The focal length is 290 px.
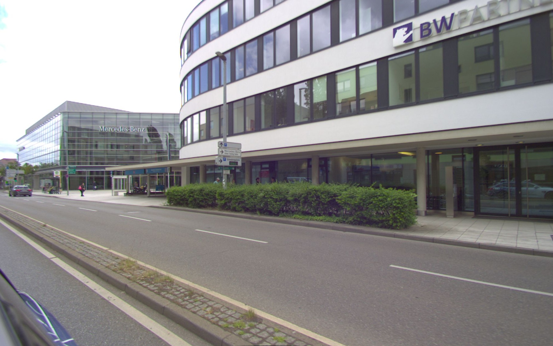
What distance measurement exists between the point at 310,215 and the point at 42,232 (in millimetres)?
8946

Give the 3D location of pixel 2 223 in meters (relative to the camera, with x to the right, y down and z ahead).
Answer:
(-10.56, 1.96, 11.23)

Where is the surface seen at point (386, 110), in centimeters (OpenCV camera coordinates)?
(520, -271, 1305)

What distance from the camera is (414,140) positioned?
10.5 meters

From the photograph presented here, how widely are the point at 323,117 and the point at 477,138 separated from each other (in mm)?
9984

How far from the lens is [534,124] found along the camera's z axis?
8365mm

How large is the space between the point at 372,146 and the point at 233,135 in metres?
11.1

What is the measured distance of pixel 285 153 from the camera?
573 inches

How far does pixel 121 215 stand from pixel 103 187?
53511 mm

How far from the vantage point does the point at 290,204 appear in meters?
11.3

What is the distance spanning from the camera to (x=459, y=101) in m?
11.0

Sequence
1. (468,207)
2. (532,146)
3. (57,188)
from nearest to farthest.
(532,146) < (468,207) < (57,188)

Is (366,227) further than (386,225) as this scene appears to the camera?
Yes

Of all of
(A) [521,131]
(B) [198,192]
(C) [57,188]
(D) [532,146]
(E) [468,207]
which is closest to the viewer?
(A) [521,131]

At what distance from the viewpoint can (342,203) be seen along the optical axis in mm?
9942

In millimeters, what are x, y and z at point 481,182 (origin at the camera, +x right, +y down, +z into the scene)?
(8673, 406, 11892)

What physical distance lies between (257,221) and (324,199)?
127 inches

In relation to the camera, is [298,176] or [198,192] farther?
[298,176]

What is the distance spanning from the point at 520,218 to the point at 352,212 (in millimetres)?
6980

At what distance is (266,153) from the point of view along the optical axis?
58.1 ft

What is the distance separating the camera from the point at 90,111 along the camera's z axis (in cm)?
7053

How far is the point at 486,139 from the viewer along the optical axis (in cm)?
917

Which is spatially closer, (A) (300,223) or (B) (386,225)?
(B) (386,225)
